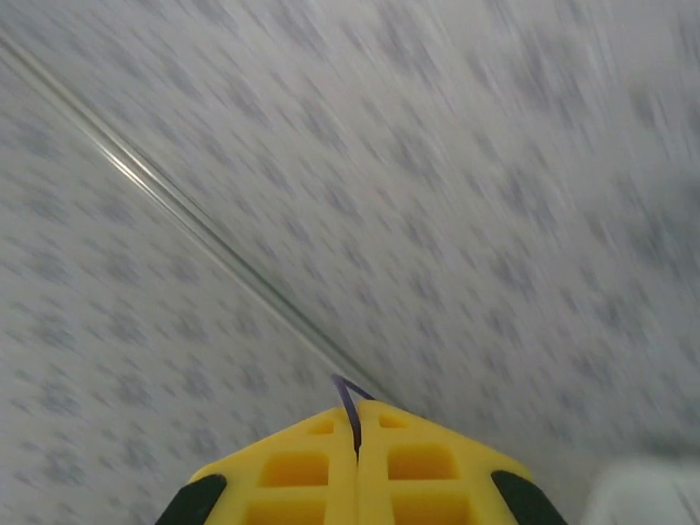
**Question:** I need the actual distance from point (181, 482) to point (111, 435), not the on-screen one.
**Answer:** approximately 4.7 in

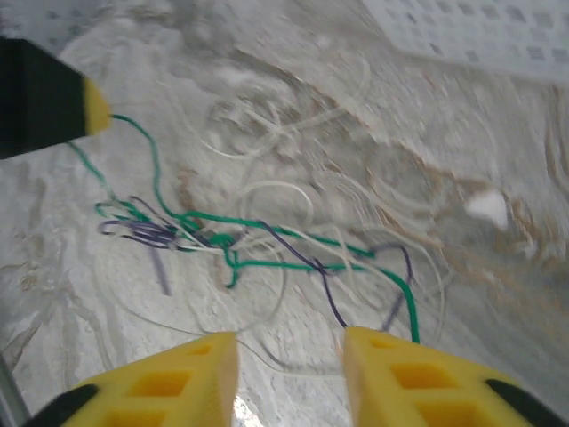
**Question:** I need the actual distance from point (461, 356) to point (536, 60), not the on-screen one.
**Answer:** approximately 6.0 in

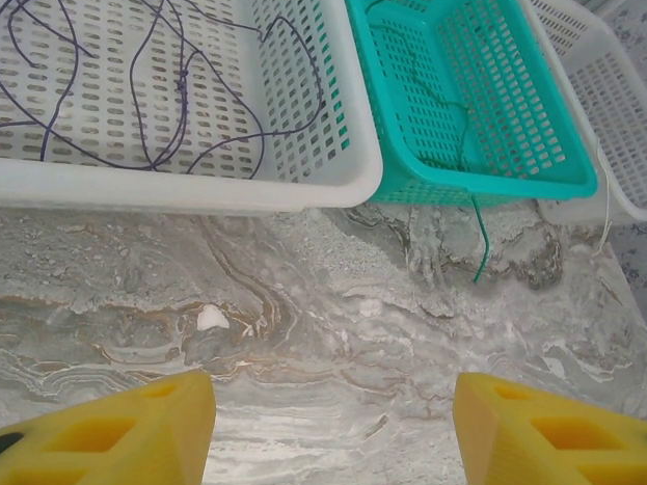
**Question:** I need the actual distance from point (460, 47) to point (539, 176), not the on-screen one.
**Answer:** approximately 8.1 in

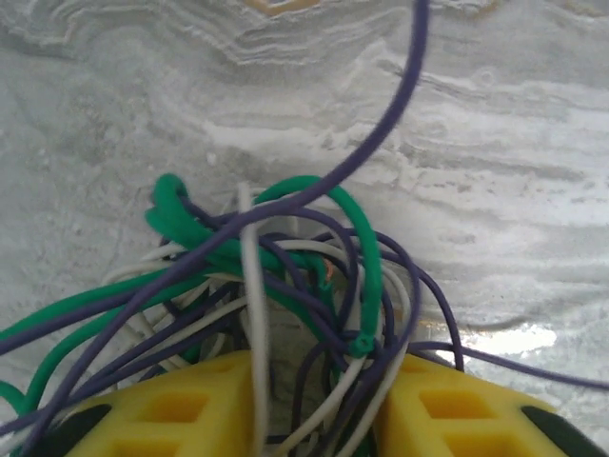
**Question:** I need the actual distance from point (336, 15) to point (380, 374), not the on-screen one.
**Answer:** approximately 3.1 in

